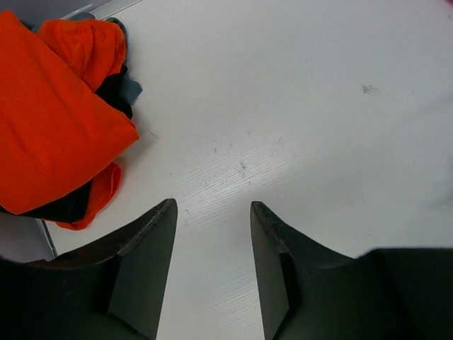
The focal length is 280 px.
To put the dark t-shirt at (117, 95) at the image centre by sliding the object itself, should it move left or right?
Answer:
right
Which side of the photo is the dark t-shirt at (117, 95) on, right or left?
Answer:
left
